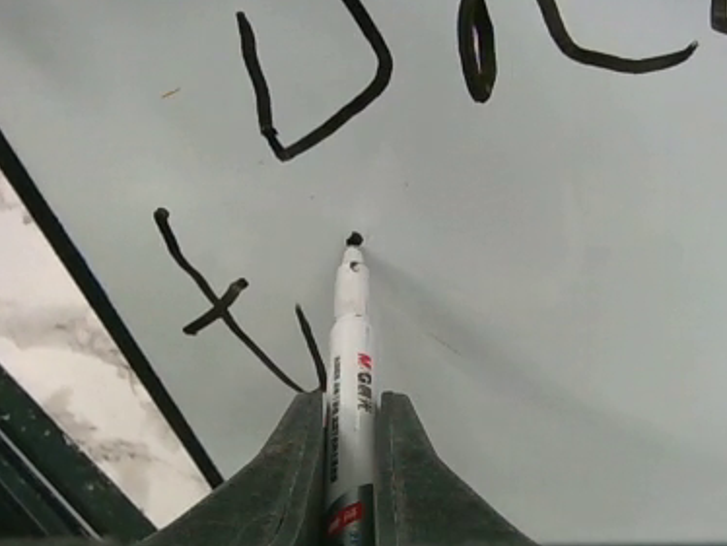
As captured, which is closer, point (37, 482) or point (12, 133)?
point (12, 133)

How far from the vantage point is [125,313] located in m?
0.213

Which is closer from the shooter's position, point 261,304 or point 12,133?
point 12,133

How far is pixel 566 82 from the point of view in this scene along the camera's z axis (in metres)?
0.163

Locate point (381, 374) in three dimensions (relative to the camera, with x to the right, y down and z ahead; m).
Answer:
(0.005, 0.029, 0.216)

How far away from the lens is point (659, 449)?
22.3cm

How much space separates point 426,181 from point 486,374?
0.205ft

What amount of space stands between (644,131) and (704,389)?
0.083 metres

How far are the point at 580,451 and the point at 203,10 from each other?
16.1cm

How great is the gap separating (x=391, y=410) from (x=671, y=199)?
90 millimetres

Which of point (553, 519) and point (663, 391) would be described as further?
point (553, 519)

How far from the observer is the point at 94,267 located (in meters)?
0.203

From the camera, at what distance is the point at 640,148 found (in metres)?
0.170

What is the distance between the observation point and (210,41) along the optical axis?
0.165 m

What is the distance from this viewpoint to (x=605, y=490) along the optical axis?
236mm

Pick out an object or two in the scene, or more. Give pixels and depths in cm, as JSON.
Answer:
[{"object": "white marker", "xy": [348, 368], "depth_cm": 14.9}]

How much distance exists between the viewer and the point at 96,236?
197 mm

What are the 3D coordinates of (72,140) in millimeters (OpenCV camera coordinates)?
(-68, -31, 181)
